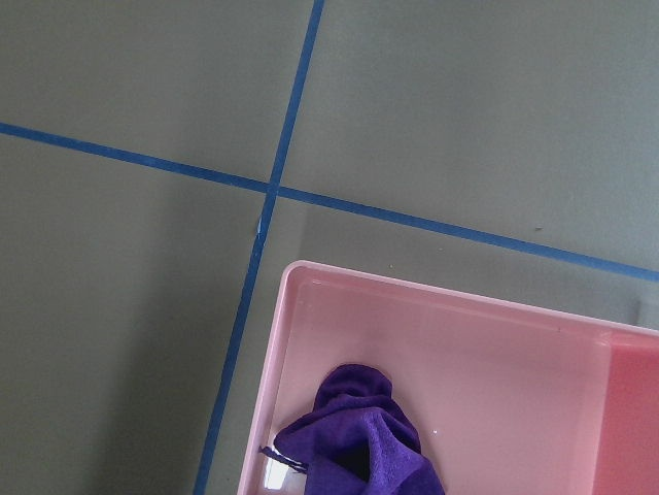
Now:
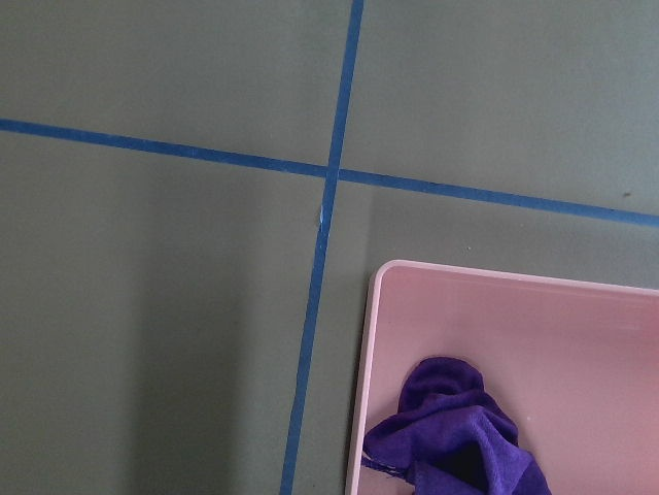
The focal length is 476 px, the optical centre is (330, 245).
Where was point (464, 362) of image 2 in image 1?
[377, 370]
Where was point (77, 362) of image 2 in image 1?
[22, 341]
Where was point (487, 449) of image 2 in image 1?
[374, 442]
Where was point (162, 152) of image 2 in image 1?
[122, 159]
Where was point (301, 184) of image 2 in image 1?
[243, 196]
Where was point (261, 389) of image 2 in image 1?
[187, 381]
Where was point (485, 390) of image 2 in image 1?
[392, 397]
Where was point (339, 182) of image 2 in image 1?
[277, 197]
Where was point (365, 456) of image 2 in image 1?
[273, 450]
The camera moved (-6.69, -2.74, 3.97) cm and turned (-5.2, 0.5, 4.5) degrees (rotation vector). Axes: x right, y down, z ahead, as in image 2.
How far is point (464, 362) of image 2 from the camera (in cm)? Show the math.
In image 1: (377, 370)
Lens distortion: small
Corrected for the turn = (377, 370) rotated by (5.2, -0.5, -4.5) degrees = (380, 321)
Shift in x = 380 - 464 = -84 px
Pixels from centre = 380 - 330 = 50 px
Depth = (focal length * move right - pixels from centre * move ahead) / shift = (476 * (-6.69) - 50 * 3.97) / (-84) = (-3184.44 - 198.5) / (-84) = -3382.94 / (-84) = 40.3 cm
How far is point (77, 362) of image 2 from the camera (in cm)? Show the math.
In image 1: (22, 341)
Lens distortion: small
Corrected for the turn = (22, 341) rotated by (5.2, -0.5, -4.5) degrees = (28, 321)
Shift in x = 28 - 77 = -49 px
Pixels from centre = 28 - 330 = -302 px
Depth = (focal length * move right - pixels from centre * move ahead) / shift = (476 * (-6.69) - (-302) * 3.97) / (-49) = (-3184.44 - (-1198.94)) / (-49) = -1985.5 / (-49) = 40.5 cm
